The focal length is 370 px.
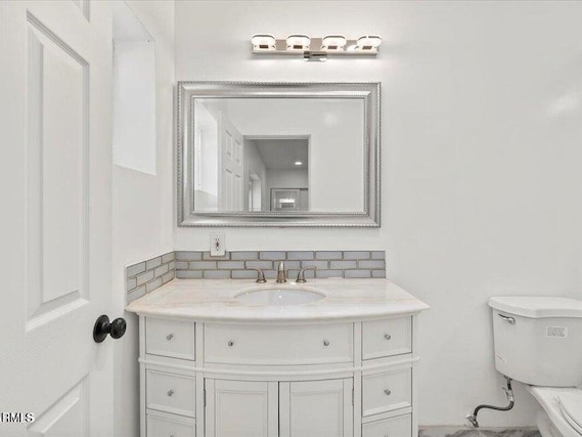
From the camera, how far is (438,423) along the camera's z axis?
6.52 feet

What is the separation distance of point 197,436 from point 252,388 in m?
0.28

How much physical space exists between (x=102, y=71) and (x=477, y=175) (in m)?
1.79

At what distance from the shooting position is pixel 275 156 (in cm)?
199

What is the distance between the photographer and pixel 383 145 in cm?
199

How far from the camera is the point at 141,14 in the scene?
1.57 m

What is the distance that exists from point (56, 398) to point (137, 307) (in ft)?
2.18

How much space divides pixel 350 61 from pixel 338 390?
1.59m

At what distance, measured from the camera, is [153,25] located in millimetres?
1697

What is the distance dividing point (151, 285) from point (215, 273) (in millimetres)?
397

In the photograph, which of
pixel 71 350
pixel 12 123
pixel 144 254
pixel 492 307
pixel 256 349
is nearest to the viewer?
pixel 12 123

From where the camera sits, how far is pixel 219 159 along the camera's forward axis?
2.00 metres

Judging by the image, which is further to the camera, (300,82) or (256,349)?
(300,82)

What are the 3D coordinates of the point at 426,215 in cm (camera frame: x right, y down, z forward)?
(72, -2, 199)

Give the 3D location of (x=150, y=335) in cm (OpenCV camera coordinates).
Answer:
(-54, 45, 143)

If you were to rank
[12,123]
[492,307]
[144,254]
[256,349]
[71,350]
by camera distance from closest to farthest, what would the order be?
[12,123]
[71,350]
[256,349]
[144,254]
[492,307]

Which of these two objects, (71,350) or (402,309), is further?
(402,309)

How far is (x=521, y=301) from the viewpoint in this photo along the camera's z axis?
74.3 inches

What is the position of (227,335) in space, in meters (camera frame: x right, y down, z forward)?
(-0.23, 0.42, 1.36)

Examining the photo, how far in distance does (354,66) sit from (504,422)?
205cm

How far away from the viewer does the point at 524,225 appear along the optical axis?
1.98 metres

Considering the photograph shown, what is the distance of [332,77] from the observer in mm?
1993
